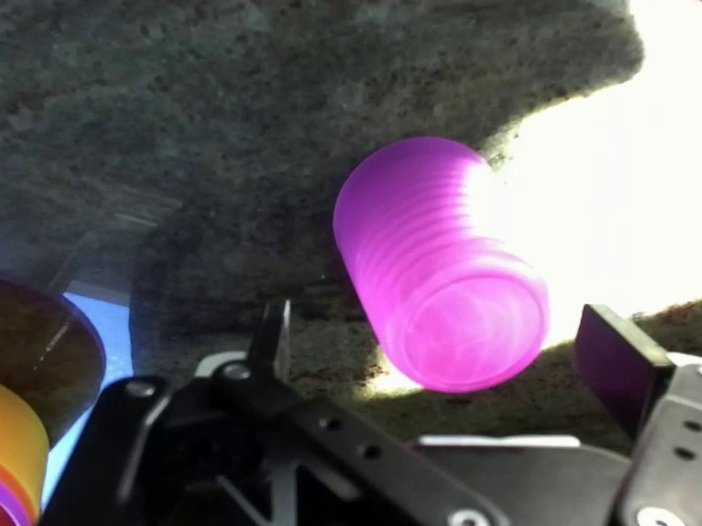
Along the viewing direction, how far away is the magenta cup near (x=422, y=240) (inches)? Tell me briefly.
Answer:
Estimated at 6.8 inches.
From the camera's point of view, is the point at (x=390, y=451) or the point at (x=262, y=305) farther away? Answer in a sentence.
Answer:
The point at (x=262, y=305) is the more distant one.
How far is the magenta cup near (x=422, y=240) to the point at (x=497, y=266) (inches)? Tell me briefly.
Answer:
About 1.0 inches apart.
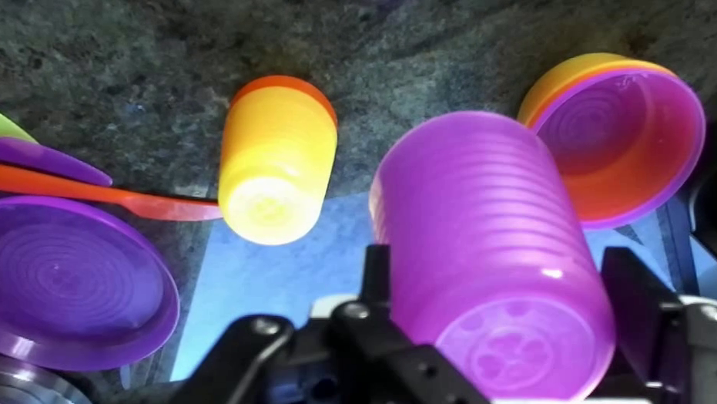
Along the viewing direction, how far away is the purple cup near (x=487, y=193) (inches)? Tell me briefly.
Answer:
Estimated at 6.4 inches.
From the camera's point of view, is the purple plate near (x=51, y=278) or the point at (x=453, y=167) farther away? Answer in a sentence.
Answer:
The purple plate near (x=51, y=278) is the more distant one.
How far is the purple cup near (x=487, y=193) to the red-orange knife near (x=72, y=186) (inches)? Tell me briefly.
Answer:
About 14.2 inches apart.
